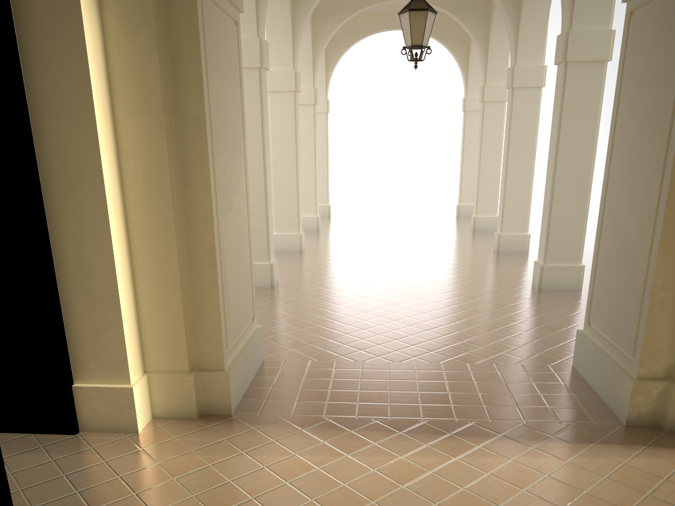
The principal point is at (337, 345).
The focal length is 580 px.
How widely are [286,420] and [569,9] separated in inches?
304

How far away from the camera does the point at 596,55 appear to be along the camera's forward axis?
8.74 metres

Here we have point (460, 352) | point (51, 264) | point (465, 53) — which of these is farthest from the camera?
point (465, 53)

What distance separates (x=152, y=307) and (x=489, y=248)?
10856 mm

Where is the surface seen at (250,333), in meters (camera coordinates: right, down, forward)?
(-0.94, -0.13, 6.22)

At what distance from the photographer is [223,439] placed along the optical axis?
192 inches

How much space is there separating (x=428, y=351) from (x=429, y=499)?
315 centimetres

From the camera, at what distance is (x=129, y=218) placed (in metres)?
4.75

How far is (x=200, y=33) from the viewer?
172 inches

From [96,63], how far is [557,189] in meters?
7.49

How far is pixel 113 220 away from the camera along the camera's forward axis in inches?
178

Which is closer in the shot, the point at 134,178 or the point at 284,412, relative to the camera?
the point at 134,178

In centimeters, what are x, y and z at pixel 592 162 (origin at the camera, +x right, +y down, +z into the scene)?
(411, -294, 929)

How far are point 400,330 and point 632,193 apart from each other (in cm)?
340

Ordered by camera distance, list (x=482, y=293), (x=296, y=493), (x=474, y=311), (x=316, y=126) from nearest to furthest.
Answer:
(x=296, y=493) → (x=474, y=311) → (x=482, y=293) → (x=316, y=126)

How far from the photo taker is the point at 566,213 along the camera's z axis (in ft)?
31.3

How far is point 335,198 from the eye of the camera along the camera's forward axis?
96.0ft

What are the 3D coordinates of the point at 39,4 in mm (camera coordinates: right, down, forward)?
(-2073, -2365, 4012)

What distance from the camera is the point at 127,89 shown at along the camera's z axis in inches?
174

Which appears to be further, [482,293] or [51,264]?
[482,293]

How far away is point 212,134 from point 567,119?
662 centimetres

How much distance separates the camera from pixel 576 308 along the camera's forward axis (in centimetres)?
880

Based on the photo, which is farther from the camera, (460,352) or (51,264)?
(460,352)
